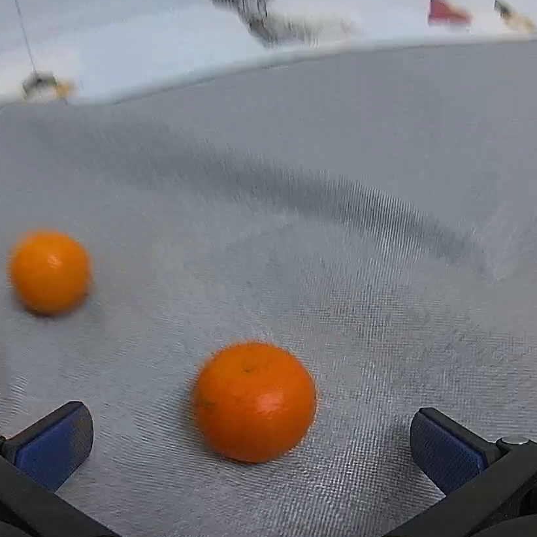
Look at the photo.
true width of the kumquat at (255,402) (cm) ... 3.7
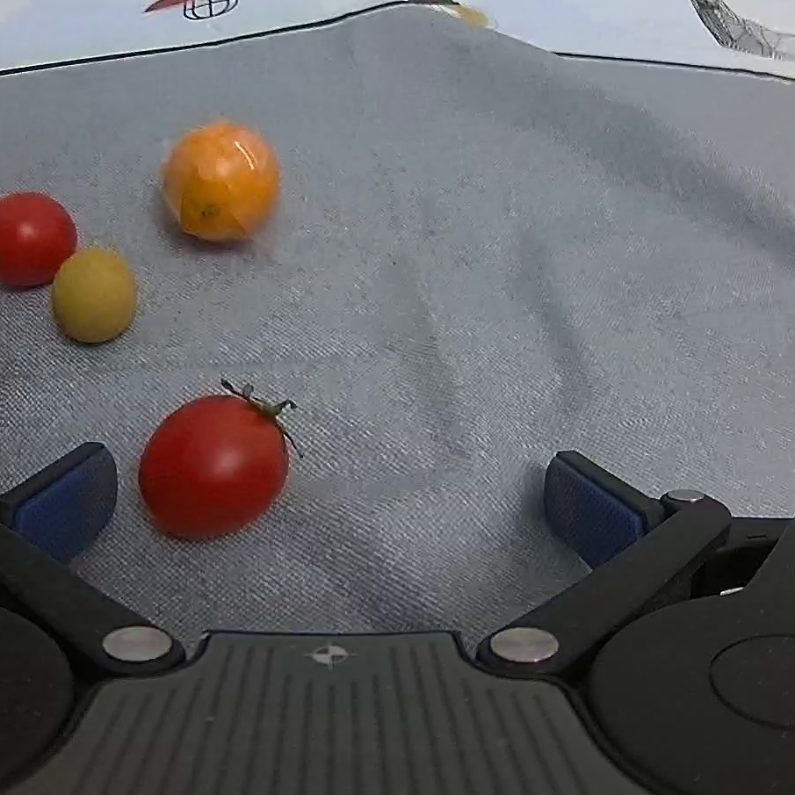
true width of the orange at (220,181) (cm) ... 3.7
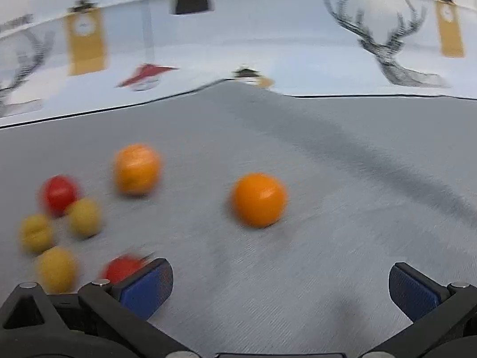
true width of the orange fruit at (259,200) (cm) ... 3.8
